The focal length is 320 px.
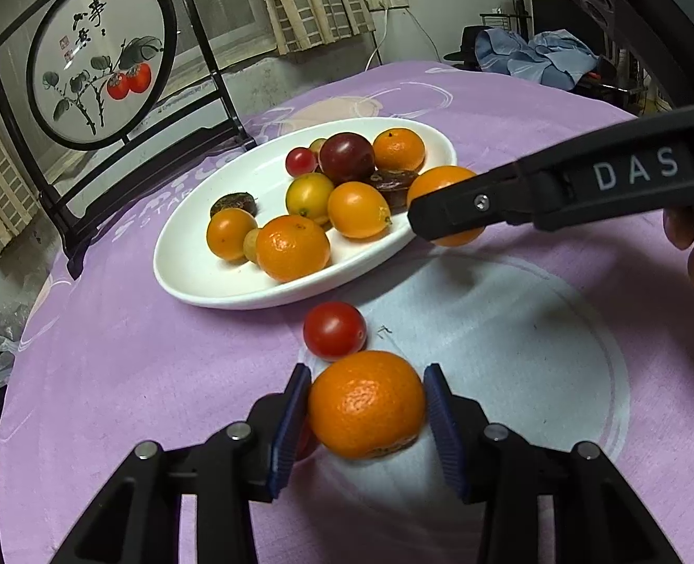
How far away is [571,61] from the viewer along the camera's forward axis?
672mm

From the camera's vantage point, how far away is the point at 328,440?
0.102 meters

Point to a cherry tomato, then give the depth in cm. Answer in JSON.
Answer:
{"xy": [334, 330], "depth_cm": 14.6}

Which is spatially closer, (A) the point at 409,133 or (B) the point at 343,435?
(B) the point at 343,435

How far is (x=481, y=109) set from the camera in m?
0.330

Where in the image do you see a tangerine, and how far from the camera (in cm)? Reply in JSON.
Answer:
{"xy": [366, 403], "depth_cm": 10.0}

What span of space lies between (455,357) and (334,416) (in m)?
0.071

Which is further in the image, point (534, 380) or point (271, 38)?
point (271, 38)

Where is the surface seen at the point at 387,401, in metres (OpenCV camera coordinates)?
(0.013, 0.040, 0.101)

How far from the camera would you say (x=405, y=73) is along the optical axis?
511 mm

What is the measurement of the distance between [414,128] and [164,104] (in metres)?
0.986

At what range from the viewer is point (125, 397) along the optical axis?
174 millimetres

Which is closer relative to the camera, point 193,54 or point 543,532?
point 543,532

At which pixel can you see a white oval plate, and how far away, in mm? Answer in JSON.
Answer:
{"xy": [183, 275], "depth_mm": 219}

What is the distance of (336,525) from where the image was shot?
0.102 metres

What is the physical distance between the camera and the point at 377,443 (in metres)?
0.099

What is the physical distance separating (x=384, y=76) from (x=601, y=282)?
555 mm

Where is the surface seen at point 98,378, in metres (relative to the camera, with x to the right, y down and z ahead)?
(-0.203, 0.076, 0.193)

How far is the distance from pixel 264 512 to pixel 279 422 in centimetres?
7.1

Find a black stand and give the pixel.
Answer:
[100,61]

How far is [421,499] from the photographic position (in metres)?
0.102
